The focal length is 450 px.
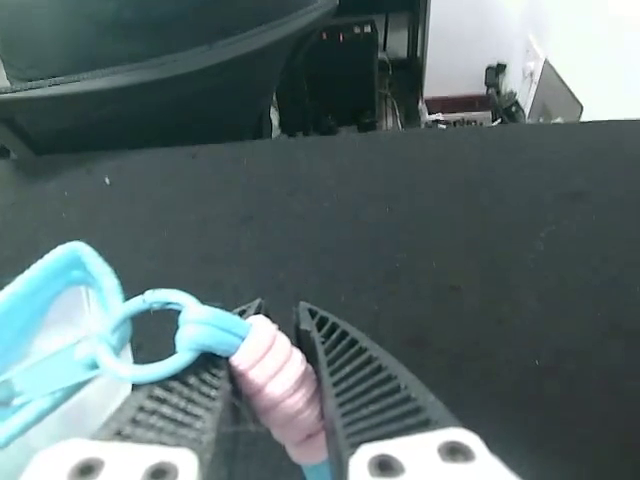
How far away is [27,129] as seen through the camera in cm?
48.0

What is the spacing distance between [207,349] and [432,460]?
0.182ft

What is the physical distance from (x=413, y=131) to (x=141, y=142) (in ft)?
1.050

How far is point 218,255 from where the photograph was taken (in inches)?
13.45

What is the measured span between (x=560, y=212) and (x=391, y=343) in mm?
158

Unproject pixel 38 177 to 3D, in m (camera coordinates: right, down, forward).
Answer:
(-0.273, -0.057, 0.451)

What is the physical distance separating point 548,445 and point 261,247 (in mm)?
216

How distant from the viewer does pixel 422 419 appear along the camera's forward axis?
0.087 m

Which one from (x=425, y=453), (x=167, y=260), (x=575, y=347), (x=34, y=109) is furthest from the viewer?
(x=34, y=109)

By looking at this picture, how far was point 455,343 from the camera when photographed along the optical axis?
0.881 feet

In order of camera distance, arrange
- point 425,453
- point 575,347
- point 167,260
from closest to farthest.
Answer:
point 425,453
point 575,347
point 167,260

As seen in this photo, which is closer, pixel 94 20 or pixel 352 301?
pixel 352 301

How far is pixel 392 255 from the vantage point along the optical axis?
0.319 m

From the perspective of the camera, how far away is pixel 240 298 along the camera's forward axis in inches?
12.27

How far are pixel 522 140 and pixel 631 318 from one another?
0.172 m

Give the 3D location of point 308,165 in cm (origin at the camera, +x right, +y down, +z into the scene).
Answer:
(-0.5, -6.1, 39.9)

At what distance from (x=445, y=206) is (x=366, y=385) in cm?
26.6

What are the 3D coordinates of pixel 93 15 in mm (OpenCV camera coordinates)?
(-223, -221, 459)

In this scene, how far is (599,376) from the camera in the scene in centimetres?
24.3

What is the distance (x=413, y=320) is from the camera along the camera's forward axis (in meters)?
0.282

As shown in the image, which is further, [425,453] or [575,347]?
[575,347]

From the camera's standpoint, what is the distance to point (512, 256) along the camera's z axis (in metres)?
0.304

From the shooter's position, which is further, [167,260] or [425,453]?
[167,260]
